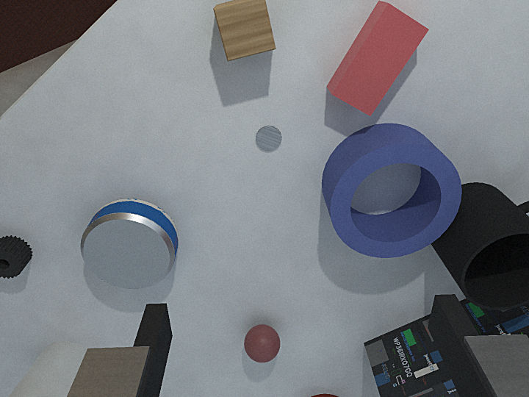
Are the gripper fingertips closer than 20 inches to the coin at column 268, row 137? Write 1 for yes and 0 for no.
1
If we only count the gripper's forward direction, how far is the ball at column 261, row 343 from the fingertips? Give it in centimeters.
roughly 22.3 centimeters
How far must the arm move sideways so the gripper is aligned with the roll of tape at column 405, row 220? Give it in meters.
0.123 meters right
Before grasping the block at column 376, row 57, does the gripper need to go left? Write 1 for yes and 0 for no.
0
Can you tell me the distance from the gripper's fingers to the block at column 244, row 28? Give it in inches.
roughly 9.1 inches
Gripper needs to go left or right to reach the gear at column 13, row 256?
left
